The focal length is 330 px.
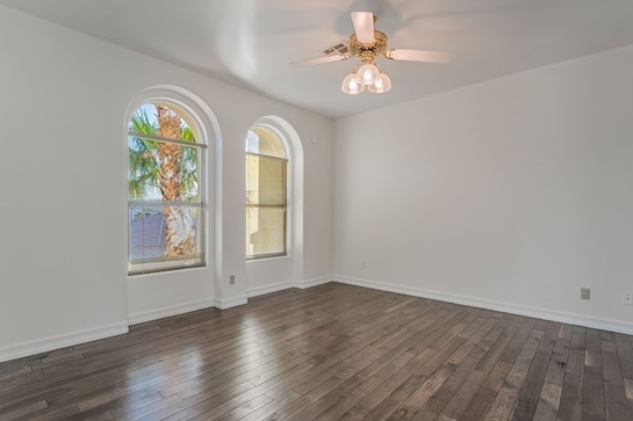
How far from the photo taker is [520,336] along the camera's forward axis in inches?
121

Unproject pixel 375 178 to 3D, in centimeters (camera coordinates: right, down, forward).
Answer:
(93, -51, 512)

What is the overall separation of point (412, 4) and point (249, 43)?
1.50 metres

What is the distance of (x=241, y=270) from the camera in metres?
4.30

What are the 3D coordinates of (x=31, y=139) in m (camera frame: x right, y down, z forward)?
(-2.35, -0.58, 2.79)

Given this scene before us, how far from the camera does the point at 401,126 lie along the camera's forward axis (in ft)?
15.8

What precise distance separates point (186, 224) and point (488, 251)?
12.2ft

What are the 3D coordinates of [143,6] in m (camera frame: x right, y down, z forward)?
(-1.34, -1.58, 2.59)

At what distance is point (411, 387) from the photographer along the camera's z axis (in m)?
2.22

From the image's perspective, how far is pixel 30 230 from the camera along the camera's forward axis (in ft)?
9.07

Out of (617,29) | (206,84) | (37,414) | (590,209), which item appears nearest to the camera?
(37,414)

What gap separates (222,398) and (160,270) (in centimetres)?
208

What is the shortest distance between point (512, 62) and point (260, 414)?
156 inches

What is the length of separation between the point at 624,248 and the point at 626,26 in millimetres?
2024

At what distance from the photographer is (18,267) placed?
8.84 ft

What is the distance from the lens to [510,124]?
3.81 m

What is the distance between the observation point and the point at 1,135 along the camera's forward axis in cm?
265

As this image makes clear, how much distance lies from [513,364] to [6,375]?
150 inches

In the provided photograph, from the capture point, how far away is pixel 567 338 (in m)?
3.04

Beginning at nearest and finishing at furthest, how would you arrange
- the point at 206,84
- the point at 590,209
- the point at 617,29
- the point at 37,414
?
the point at 37,414 → the point at 617,29 → the point at 590,209 → the point at 206,84

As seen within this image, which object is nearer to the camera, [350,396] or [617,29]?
[350,396]

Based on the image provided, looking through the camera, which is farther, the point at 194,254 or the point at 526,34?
the point at 194,254
